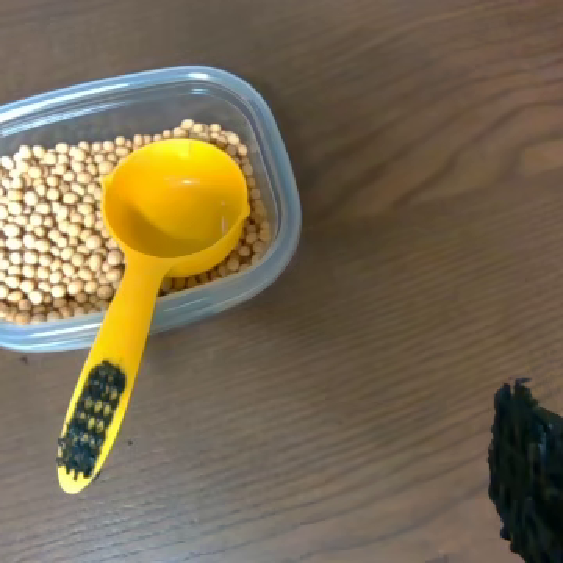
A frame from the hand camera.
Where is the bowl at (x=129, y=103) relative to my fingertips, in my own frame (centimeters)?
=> left: 4.6 centimeters, then up: 4.6 centimeters, then forward: 18.8 centimeters
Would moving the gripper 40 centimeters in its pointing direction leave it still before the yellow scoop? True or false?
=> false
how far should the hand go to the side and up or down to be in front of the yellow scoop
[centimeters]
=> left: 2.3 centimeters, then up: 0.8 centimeters
